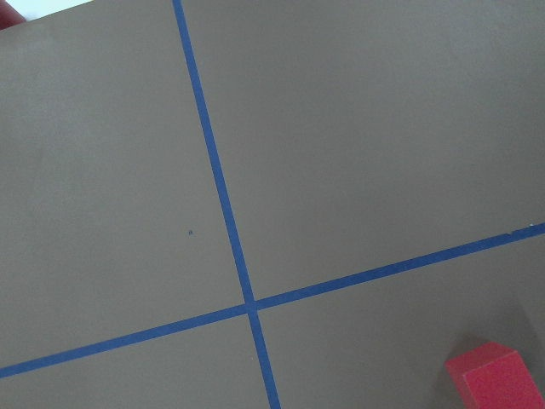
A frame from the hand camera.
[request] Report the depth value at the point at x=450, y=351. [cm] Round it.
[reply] The distance between the lens and the point at x=450, y=351 is 38 cm.
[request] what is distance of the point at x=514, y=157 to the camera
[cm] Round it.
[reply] The camera is separated from the point at x=514, y=157 by 41 cm.
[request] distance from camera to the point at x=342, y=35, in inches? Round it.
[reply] In camera coordinates, the point at x=342, y=35 has a depth of 18 in.
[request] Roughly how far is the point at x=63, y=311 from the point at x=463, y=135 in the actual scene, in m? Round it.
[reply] Between the point at x=63, y=311 and the point at x=463, y=135, the distance is 0.46 m.
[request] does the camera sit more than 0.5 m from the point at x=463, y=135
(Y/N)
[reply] N
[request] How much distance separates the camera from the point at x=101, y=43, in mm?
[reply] The estimated depth of the point at x=101, y=43 from the camera is 473 mm.
